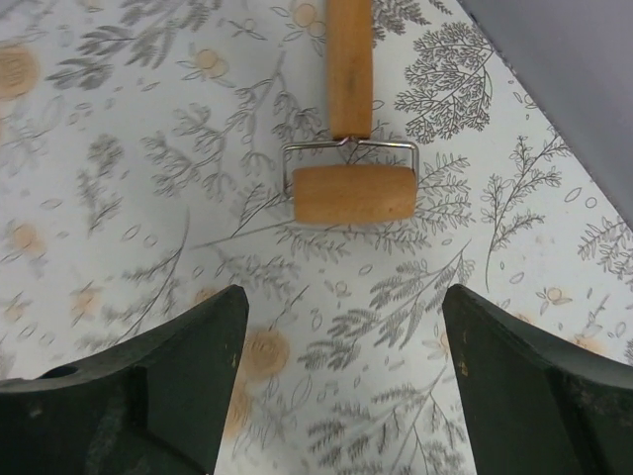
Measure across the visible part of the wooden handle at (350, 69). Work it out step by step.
True span ≈ 2.3 cm
Edge pixels: (326, 69), (372, 69)
Apparent span = 372 − 326 = 46 px
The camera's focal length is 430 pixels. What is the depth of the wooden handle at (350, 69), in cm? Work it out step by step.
Depth = focal length × true span ÷ apparent span = 430 × 2.3 ÷ 46 = 21.5 cm
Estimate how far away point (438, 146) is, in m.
0.234
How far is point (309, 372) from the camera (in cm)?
23.7
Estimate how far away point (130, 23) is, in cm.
22.6
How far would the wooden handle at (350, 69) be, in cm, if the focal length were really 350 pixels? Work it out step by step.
Depth = focal length × true span ÷ apparent span = 350 × 2.3 ÷ 46 = 17.5 cm
